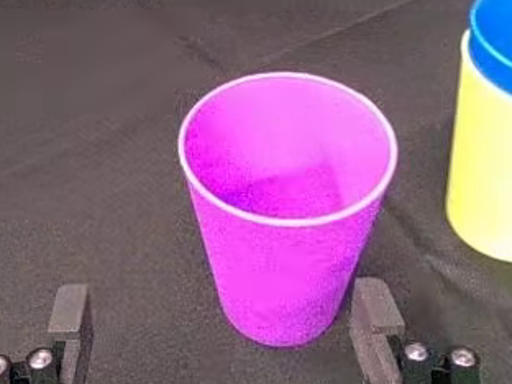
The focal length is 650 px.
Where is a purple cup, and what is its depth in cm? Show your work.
Pixel: (289, 153)
Edge pixels: (223, 310), (316, 77)
Apparent size = √((316 - 223)² + (310 - 77)²) = 251 px
Actual size ≈ 8.7 cm
Distance from the camera = focal length · actual size / apparent size = 650 · 8.7 / 251 = 22.5 cm
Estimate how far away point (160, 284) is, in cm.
25.1
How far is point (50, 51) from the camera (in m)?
0.37
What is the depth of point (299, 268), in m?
0.18
